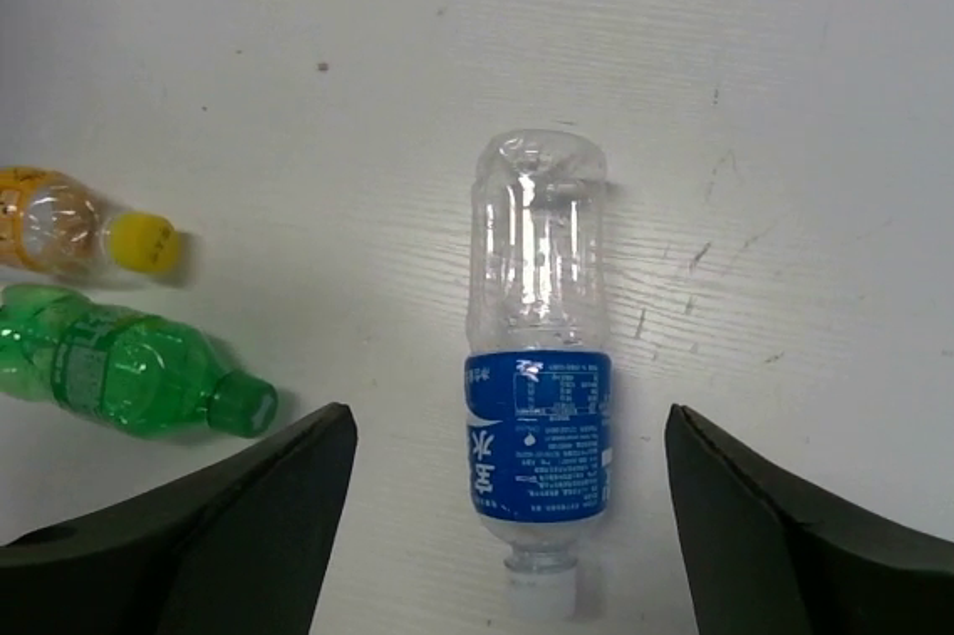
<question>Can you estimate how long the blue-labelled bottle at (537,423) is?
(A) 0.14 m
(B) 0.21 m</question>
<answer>(B) 0.21 m</answer>
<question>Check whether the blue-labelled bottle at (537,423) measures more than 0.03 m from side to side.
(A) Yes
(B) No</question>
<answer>(A) Yes</answer>
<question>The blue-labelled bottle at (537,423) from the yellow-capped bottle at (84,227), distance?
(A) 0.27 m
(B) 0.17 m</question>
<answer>(A) 0.27 m</answer>
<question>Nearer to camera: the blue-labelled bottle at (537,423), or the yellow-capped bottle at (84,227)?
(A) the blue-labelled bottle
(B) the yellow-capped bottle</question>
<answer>(A) the blue-labelled bottle</answer>
